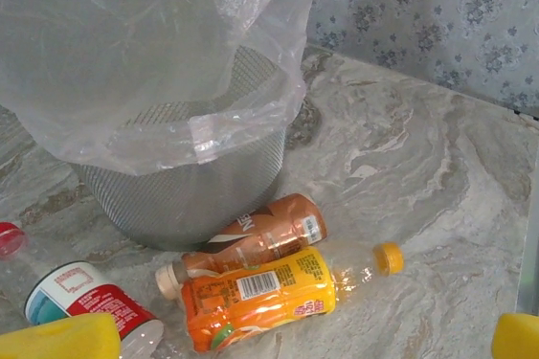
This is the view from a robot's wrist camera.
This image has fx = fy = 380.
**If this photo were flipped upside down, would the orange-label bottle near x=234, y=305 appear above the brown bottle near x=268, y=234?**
yes

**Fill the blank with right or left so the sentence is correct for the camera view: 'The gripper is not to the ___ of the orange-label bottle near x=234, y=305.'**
left

